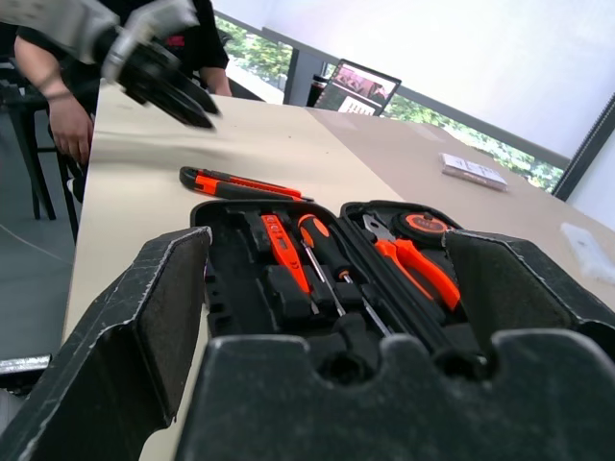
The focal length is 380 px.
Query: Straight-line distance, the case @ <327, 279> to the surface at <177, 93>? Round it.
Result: Best guess: 26 cm.
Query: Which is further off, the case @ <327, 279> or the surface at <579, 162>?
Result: That would be the surface at <579, 162>.
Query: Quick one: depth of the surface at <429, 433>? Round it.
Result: Depth: 4 cm.
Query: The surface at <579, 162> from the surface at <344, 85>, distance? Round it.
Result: About 65 cm.
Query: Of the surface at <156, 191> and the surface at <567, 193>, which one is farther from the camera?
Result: The surface at <567, 193> is the farther one.
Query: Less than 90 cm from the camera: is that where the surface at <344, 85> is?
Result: No.
